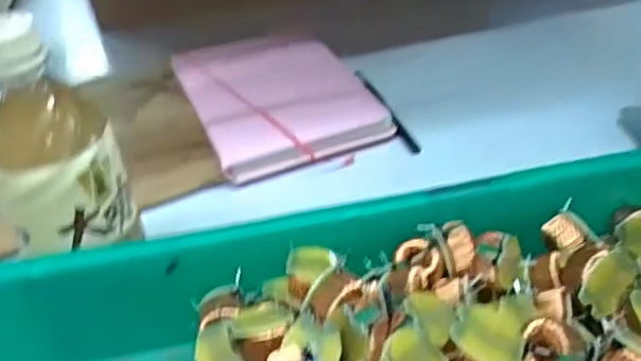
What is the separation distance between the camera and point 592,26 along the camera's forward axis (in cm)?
85.3

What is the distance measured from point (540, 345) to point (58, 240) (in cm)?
24.5

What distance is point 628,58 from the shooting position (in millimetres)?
810

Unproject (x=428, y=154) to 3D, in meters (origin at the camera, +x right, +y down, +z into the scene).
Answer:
(0.088, -0.021, 0.524)

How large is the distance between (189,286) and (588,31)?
0.709 meters

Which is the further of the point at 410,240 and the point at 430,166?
the point at 430,166

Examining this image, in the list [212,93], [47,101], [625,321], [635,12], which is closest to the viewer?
[625,321]

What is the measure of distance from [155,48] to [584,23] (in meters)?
0.593

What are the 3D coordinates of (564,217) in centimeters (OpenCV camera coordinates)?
(13.6, 2.0, 36.0)

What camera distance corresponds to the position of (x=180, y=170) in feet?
1.787

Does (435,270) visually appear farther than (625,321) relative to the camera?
Yes

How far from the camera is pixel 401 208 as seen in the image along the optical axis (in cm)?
36.1

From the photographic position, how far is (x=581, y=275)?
0.985ft

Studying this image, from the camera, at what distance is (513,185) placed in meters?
0.365

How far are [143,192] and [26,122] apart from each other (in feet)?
0.653

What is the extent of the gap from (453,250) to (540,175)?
0.071 meters

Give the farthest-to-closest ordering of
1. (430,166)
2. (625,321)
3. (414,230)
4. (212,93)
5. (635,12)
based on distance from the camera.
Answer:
(635,12), (212,93), (430,166), (414,230), (625,321)

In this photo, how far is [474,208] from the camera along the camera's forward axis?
0.364m

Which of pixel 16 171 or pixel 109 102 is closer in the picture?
pixel 16 171

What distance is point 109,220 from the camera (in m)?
0.358

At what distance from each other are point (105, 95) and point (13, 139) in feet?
1.004

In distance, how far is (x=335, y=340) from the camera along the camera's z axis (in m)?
0.288

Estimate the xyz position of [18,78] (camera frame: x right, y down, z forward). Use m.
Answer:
(-0.148, -0.050, 0.315)
